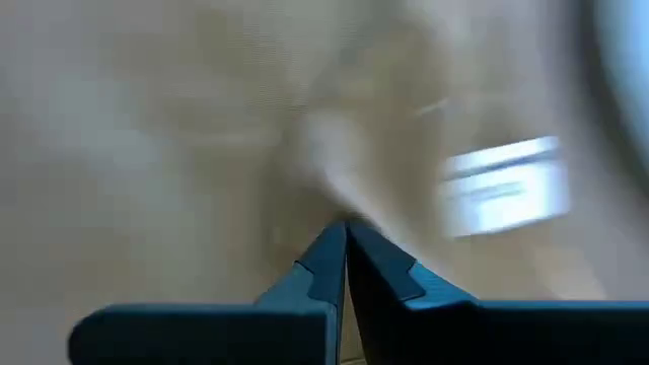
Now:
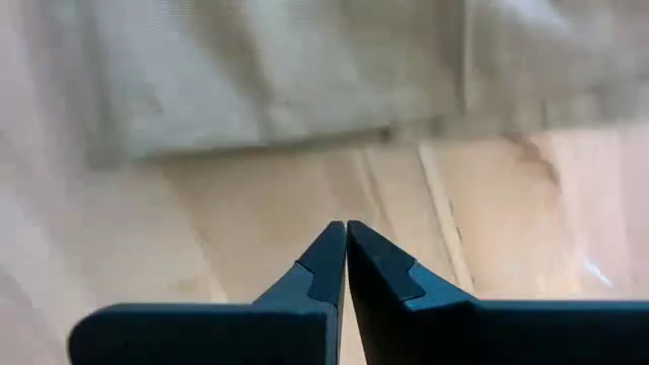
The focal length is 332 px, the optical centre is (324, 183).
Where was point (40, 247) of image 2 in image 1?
out of view
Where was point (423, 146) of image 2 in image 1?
out of view
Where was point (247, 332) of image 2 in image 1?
on the gripper
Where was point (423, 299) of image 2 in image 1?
on the gripper
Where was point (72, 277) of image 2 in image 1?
out of view
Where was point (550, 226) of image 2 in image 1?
out of view
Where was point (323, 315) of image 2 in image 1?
on the gripper
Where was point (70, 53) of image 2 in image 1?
out of view
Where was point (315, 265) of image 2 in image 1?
on the gripper
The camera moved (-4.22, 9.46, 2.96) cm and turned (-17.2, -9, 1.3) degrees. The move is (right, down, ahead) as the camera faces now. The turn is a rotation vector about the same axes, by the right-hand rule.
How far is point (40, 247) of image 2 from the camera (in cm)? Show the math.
Same point in image 1: out of view, so can't triangulate
Depth by eye ~ 11.2 cm
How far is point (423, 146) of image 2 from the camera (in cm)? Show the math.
Same point in image 1: out of view, so can't triangulate
Depth by eye ~ 12.2 cm
